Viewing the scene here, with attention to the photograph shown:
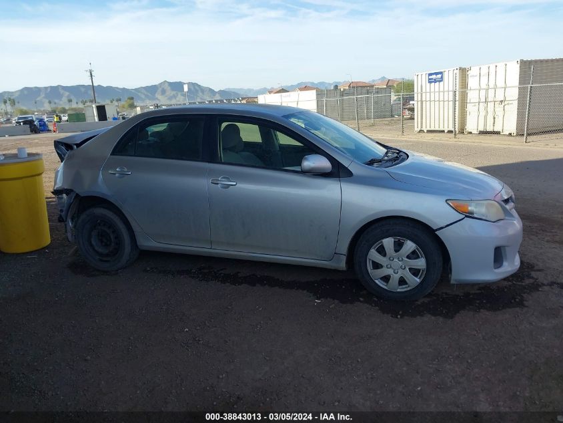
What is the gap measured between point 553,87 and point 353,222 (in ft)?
53.1

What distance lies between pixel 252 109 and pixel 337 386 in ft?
8.94

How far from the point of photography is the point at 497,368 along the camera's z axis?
9.80ft

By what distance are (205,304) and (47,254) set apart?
2597 millimetres

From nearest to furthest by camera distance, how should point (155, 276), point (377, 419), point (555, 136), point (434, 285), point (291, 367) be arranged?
point (377, 419)
point (291, 367)
point (434, 285)
point (155, 276)
point (555, 136)

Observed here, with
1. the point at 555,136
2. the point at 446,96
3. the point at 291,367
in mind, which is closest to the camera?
the point at 291,367

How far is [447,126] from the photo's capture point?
1940cm

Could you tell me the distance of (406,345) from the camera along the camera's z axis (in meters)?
3.29

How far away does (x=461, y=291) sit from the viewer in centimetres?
408

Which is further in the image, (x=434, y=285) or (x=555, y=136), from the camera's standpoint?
(x=555, y=136)

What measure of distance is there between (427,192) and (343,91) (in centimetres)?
3302

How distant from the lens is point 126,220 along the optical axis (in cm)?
476

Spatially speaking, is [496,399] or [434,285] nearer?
[496,399]

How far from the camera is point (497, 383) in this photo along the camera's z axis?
285 centimetres

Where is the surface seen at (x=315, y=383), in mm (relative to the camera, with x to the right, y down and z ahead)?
(212, 1079, 2924)

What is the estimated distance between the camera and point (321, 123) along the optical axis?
15.5 ft

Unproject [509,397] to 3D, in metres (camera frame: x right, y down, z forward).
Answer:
(1.33, 1.09, 2.71)

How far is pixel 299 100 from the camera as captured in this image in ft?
116

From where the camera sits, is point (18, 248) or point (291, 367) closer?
point (291, 367)

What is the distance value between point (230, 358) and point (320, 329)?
744 millimetres

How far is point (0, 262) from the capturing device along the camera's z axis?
5284mm

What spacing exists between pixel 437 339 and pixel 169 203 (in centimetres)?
265

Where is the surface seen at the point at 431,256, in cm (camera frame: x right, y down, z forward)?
(120, 36, 372)
